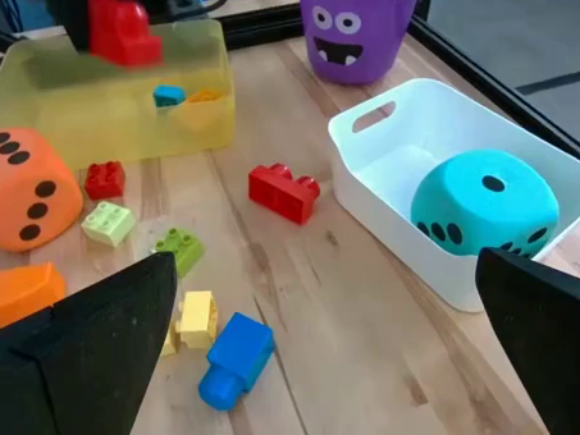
For alignment with the teal foam die, would you move the gripper left or right?
right
Is the small blue block inside 60cm of the manipulator's finger tips? (Y/N)
Y
Would the teal foam die remain out ahead of the end effector after it moves 8cm forward? (Y/N)
Y
